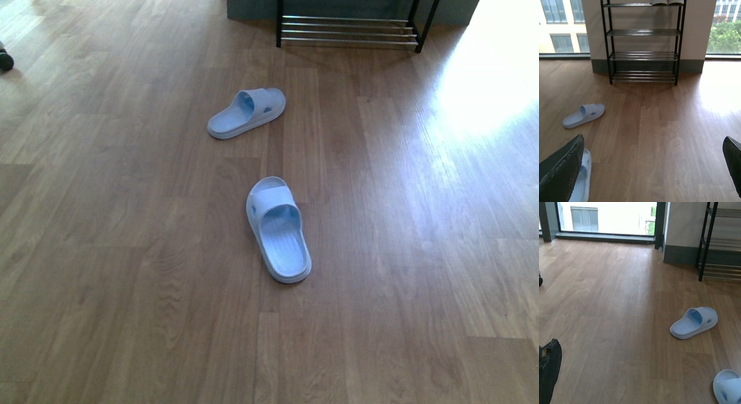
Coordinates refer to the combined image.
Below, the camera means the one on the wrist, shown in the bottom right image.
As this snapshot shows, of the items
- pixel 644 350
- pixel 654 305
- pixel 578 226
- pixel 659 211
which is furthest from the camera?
pixel 578 226

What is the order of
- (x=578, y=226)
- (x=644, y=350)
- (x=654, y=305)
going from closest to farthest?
1. (x=644, y=350)
2. (x=654, y=305)
3. (x=578, y=226)

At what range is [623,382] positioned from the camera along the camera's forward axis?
675 millimetres

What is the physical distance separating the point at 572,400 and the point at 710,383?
39.9 centimetres

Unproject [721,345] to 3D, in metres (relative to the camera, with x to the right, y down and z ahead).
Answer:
(0.288, 0.151, 0.816)

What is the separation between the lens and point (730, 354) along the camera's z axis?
78.4 cm

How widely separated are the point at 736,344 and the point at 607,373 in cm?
46.6

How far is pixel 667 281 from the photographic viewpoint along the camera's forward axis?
47.28 inches

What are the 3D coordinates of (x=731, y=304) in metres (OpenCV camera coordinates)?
(0.409, 0.008, 1.034)

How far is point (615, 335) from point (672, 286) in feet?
1.483

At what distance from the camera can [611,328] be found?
869 mm

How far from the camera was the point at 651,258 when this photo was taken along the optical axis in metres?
1.456

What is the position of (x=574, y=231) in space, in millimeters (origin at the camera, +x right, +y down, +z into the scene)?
(-523, -573, 1799)

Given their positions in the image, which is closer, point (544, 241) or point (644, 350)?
point (644, 350)

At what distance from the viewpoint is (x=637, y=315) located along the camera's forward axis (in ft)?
3.100

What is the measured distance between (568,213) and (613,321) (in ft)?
4.393

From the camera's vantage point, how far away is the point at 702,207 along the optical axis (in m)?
1.202

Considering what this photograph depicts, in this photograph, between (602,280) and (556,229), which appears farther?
(556,229)

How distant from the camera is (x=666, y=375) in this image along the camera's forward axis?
27.62 inches

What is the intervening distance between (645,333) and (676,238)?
69.3cm

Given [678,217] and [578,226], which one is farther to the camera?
[578,226]

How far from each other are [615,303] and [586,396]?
462 mm

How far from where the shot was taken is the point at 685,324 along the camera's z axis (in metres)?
0.859
